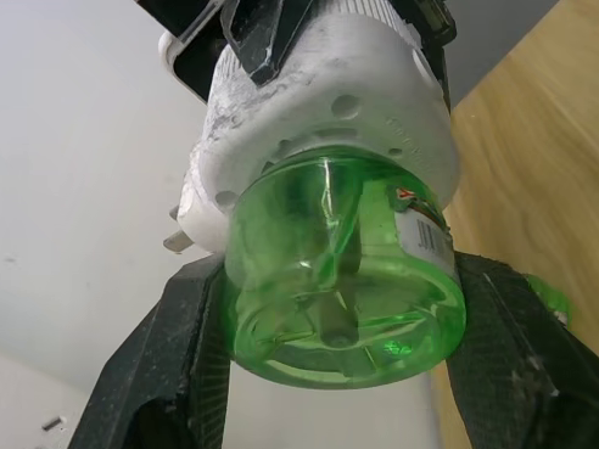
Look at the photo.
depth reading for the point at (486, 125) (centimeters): 52.4
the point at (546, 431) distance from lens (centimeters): 6.1
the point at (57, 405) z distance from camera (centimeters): 19.5
